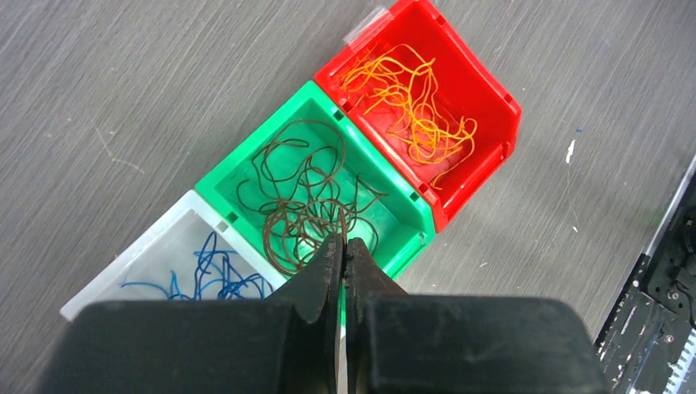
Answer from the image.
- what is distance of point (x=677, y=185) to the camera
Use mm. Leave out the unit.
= 441
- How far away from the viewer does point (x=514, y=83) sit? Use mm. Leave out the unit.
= 395
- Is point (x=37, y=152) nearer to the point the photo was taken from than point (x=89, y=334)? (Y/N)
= N
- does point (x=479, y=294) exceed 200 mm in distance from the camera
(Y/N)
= Y
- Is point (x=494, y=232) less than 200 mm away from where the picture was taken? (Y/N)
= N
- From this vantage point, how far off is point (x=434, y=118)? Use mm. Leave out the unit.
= 369
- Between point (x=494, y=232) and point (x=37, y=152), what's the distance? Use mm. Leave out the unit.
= 446
